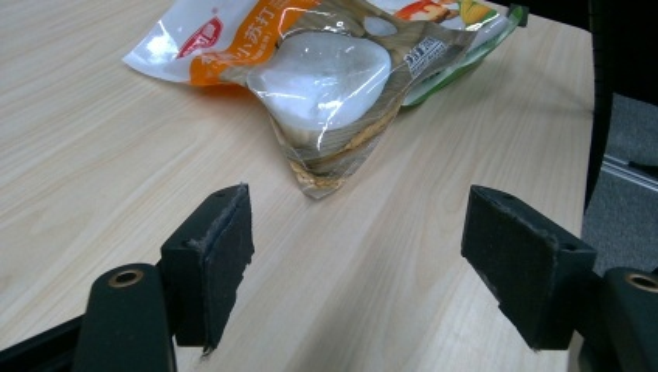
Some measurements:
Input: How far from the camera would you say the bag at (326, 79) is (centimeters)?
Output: That's 20.3 centimeters.
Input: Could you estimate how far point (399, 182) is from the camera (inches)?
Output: Roughly 8.1 inches.
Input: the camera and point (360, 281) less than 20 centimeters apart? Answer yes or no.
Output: yes
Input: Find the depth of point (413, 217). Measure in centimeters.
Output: 19.0 centimeters or so.
